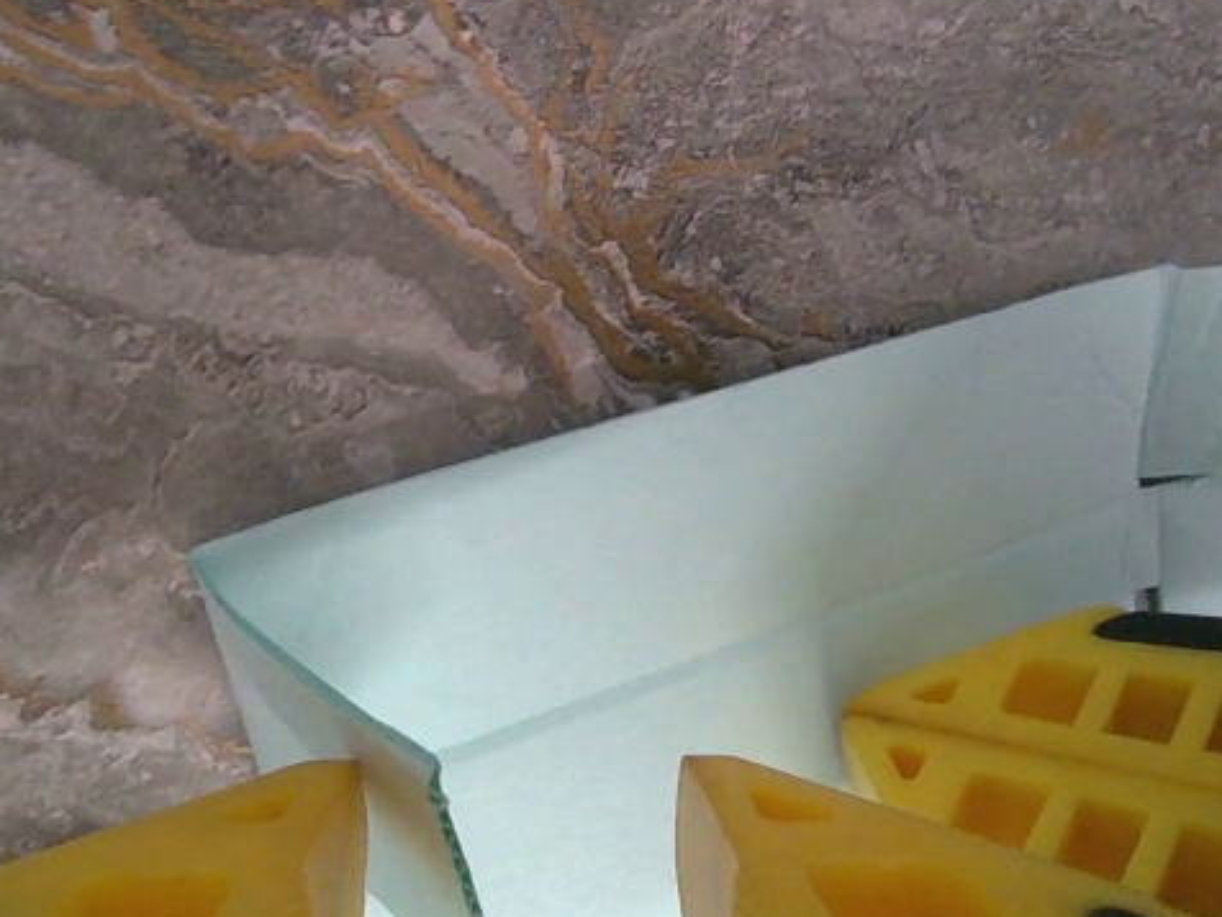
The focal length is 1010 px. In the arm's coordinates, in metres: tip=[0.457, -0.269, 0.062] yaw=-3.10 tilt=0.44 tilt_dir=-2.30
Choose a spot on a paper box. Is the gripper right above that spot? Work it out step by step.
Paper box: pixel (524, 628)
Spot straight below the gripper: (424, 672)
Offset right in the image ≈ 0.014 m
Offset up in the image ≈ 0.004 m
Image right, in the arm's axes = (cos(yaw), sin(yaw)) = (cos(-3.10), sin(-3.10)) = (-0.999, -0.042)
Image up, in the arm's axes = (-sin(yaw), cos(yaw)) = (0.042, -0.999)
Move = offset right * image right + offset up * image up = 0.014 * (-0.999, -0.042) + 0.004 * (0.042, -0.999) = (-0.014, -0.005) m
Target = tip + move = (0.457, -0.269) + (-0.014, -0.005) = (0.443, -0.274) m
Length of the move = sqrt((-0.014)^2 + (-0.005)^2) = 0.015 m
Lined up (within 0.02 m)? 0.015 < 0.02, so yes
